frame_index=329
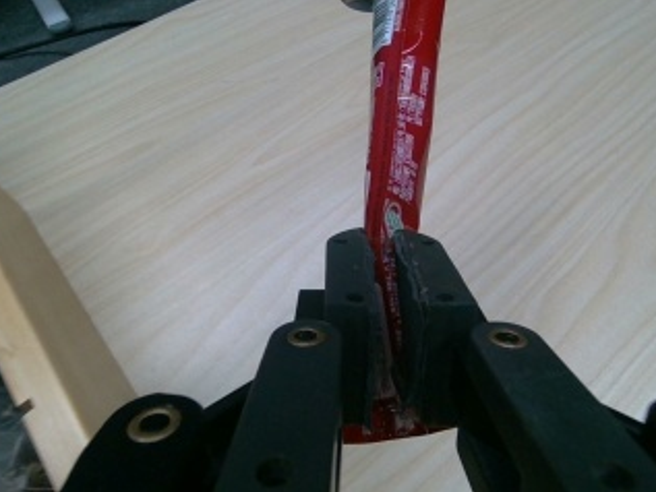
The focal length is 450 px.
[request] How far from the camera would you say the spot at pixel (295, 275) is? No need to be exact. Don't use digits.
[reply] twenty-three centimetres
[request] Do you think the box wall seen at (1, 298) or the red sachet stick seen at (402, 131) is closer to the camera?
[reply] the red sachet stick
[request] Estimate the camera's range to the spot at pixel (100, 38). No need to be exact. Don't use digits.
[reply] one hundred forty centimetres
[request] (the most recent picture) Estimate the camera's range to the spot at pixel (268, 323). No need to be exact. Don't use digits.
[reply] twenty-two centimetres
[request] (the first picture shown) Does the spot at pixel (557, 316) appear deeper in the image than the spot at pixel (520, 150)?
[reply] no
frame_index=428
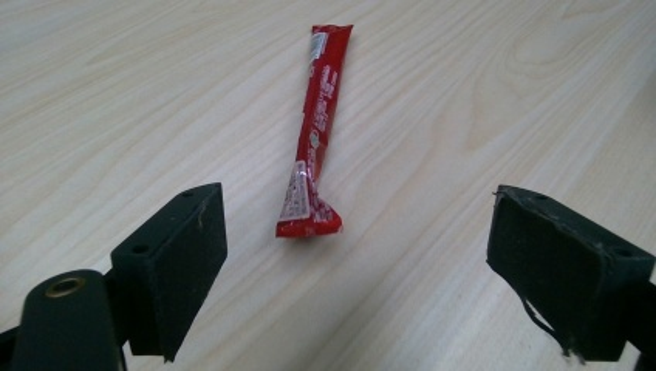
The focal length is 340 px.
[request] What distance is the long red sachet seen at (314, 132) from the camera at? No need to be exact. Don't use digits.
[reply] seventeen centimetres
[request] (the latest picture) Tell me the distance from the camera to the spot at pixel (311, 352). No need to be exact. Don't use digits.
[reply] thirteen centimetres
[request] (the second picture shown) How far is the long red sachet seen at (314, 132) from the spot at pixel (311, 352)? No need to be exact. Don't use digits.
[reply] ten centimetres
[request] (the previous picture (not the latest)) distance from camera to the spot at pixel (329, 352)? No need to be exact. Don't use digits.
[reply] seven centimetres
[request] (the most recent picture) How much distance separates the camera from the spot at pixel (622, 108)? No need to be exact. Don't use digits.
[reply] twenty-one centimetres
